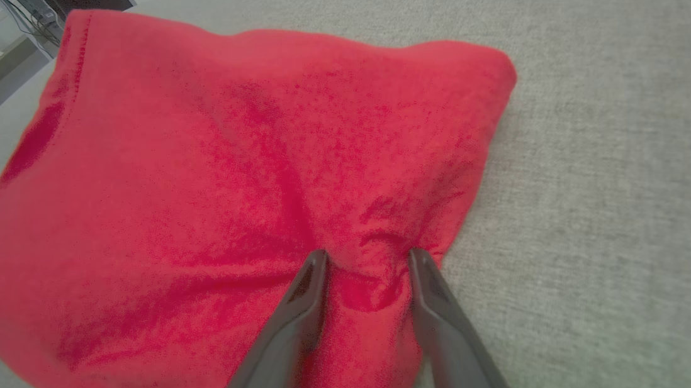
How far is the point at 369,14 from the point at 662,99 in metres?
0.15

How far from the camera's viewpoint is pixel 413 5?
7.16 inches

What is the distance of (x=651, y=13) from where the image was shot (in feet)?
0.39

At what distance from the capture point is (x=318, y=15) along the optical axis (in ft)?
0.72

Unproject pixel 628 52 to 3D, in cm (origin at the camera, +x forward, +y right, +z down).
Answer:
(11.4, 10.6, -5.3)

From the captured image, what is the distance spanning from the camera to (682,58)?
0.10m

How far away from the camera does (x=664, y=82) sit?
10.1cm

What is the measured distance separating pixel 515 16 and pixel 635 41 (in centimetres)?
5.1

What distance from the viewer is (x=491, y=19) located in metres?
0.15

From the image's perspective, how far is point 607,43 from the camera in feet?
0.39

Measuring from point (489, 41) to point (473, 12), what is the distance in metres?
0.03

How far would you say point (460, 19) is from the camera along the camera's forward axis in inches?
6.30

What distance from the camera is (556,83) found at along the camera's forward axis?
118 mm

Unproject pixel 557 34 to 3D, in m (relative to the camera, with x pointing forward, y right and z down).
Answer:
(0.132, 0.089, -0.067)

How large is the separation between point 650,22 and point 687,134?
0.06 m

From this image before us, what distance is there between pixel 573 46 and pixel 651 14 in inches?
1.27

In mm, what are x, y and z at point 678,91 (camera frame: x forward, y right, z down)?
(97, 109, -34)
